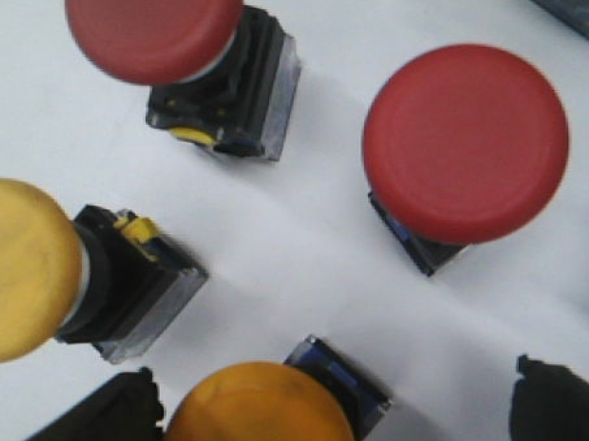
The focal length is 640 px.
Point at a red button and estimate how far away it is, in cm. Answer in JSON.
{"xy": [467, 139], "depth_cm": 11.9}
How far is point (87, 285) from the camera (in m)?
0.143
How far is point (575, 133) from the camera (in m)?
0.189
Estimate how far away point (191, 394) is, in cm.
12.5
